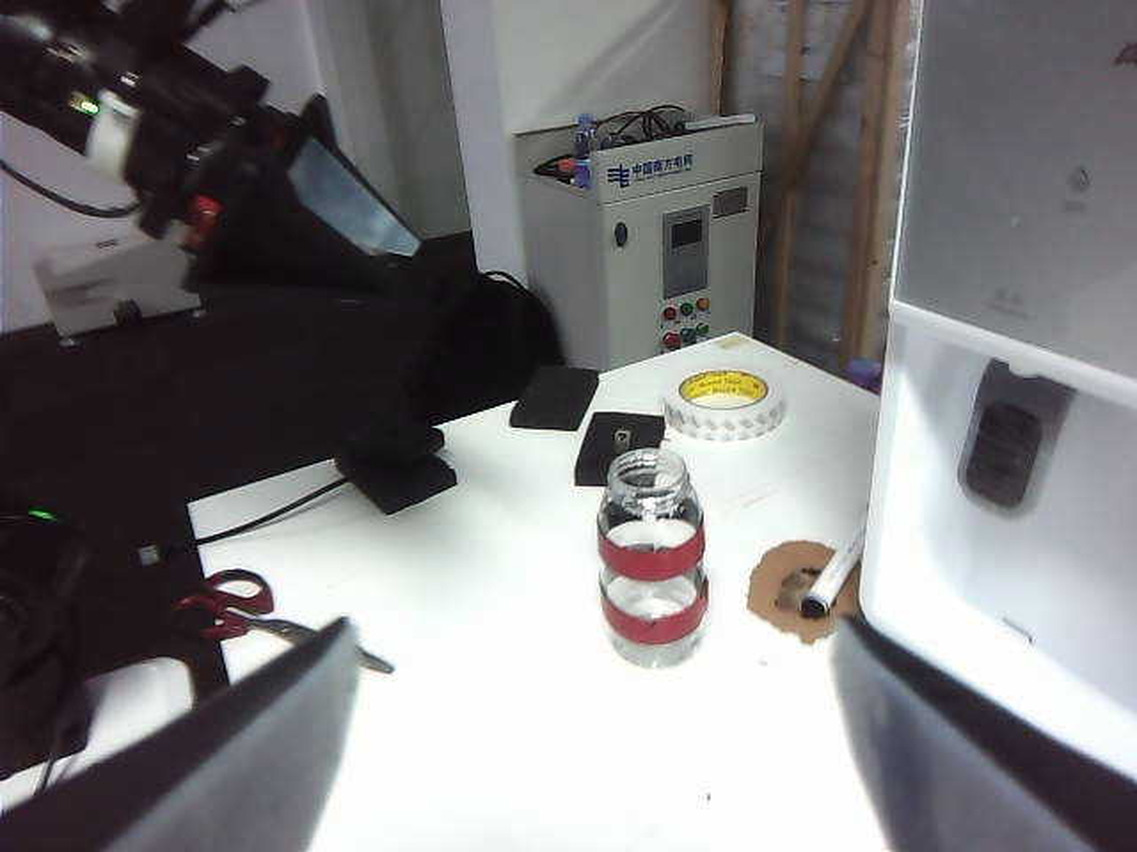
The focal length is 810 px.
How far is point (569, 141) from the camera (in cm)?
208.8
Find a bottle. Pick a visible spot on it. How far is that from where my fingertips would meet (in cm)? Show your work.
Where the fingertips would meet: at (503, 738), depth ≈ 9.6 cm
Bottle: at (652, 581), depth ≈ 45.5 cm
Forward = object depth - fingertip depth = 45.5 - 9.6 = 35.9 cm
Right of the fingertips ≈ 5.1 cm
Down from the fingertips ≈ 5.1 cm
Total distance = √(forward² + right² + down²) = √(35.9² + 5.1² + 5.1²) = 36.6 cm
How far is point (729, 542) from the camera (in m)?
0.598
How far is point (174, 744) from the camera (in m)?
0.075
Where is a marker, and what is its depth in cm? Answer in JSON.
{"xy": [823, 593], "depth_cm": 52.8}
